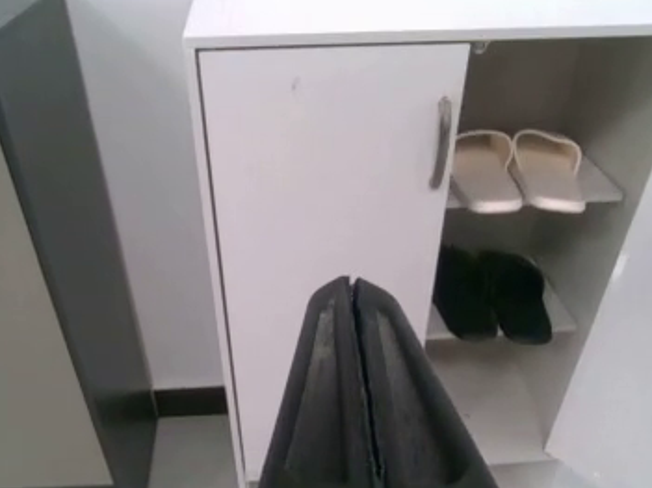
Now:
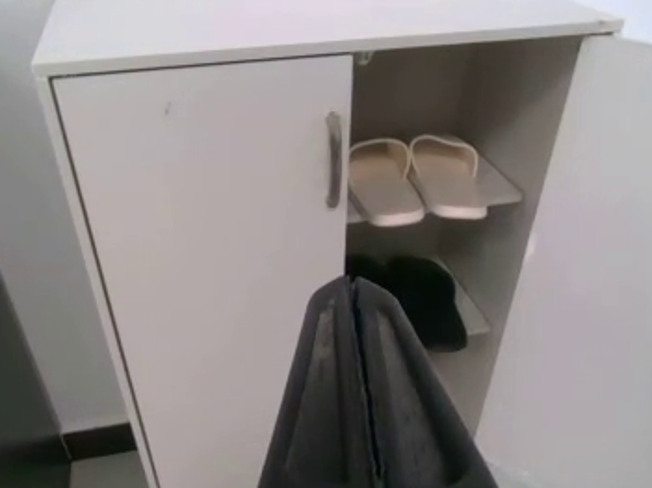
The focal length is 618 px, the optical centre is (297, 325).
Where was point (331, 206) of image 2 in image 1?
[433, 188]
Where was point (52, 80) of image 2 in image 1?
[199, 52]
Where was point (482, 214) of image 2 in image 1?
[580, 208]
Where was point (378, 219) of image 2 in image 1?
[476, 206]
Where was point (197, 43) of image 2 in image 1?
[329, 26]
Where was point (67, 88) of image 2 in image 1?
[211, 60]
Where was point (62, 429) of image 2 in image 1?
[153, 385]
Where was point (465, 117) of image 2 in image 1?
[571, 117]
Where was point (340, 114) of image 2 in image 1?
[452, 100]
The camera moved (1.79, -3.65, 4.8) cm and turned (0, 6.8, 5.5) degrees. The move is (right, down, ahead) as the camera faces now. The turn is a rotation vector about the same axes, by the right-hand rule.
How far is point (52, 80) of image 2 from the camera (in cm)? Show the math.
In image 1: (199, 52)
Lens distortion: small
Corrected for the turn = (199, 52) rotated by (0, -6.8, -5.5) degrees = (95, 59)
Disparity in x = 95 − 52 = 43 px
Pixels from centre = 95 − 297 = -202 px
Depth = (focal length × move right − pixels from centre × move ahead) / disparity = (618 × 1.79 − (-202) × 4.8) / 43 = (1106.22 − (-969.6)) / 43 = 2075.82 / 43 = 48.3 cm
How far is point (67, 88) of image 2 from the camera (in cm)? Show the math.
In image 1: (211, 60)
Lens distortion: small
Corrected for the turn = (211, 60) rotated by (0, -6.8, -5.5) degrees = (109, 66)
Disparity in x = 109 − 67 = 42 px
Pixels from centre = 109 − 297 = -188 px
Depth = (focal length × move right − pixels from centre × move ahead) / disparity = (618 × 1.79 − (-188) × 4.8) / 42 = (1106.22 − (-902.4)) / 42 = 2008.62 / 42 = 47.8 cm
